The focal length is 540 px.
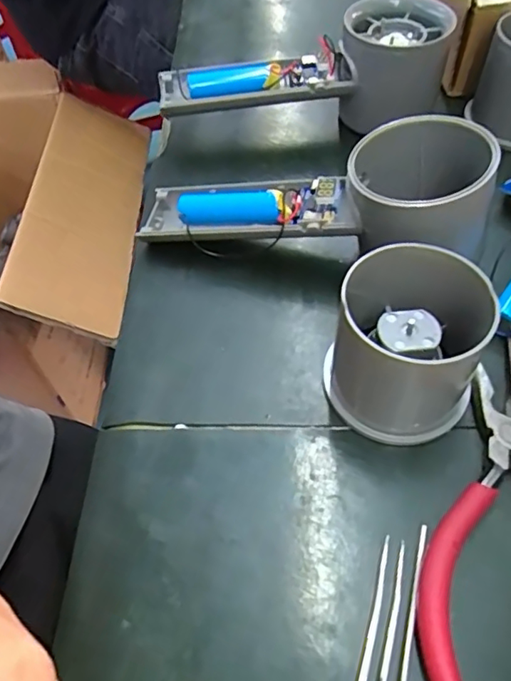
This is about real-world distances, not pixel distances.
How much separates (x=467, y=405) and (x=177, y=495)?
11.4 centimetres

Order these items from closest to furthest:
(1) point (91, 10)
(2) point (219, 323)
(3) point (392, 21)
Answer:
(2) point (219, 323) < (3) point (392, 21) < (1) point (91, 10)

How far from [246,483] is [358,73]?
0.219m

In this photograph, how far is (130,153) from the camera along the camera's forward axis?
2.972ft

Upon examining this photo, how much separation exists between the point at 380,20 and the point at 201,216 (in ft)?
0.489

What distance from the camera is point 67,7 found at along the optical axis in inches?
29.60

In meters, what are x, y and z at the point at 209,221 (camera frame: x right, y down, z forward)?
(-0.022, -0.056, 0.255)

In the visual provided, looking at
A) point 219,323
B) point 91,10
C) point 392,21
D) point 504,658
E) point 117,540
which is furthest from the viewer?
point 91,10

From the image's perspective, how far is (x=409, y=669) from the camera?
167 millimetres

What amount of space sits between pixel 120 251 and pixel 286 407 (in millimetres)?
683

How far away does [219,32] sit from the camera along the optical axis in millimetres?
380

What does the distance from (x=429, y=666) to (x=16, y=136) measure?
104.4 cm

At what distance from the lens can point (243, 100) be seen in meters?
0.288

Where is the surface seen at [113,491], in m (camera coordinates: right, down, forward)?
(-0.052, 0.055, 0.200)

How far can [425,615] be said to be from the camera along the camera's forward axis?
0.168m

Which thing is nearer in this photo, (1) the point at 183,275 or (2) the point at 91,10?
(1) the point at 183,275

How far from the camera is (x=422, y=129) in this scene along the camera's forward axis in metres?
0.235

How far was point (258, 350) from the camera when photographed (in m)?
0.235

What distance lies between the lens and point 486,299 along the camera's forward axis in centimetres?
19.2

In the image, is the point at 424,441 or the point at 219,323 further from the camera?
the point at 219,323

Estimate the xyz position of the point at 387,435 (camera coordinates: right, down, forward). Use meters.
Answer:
(0.050, 0.036, 0.205)

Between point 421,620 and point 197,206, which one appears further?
point 197,206

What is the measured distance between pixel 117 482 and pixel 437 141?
0.197m
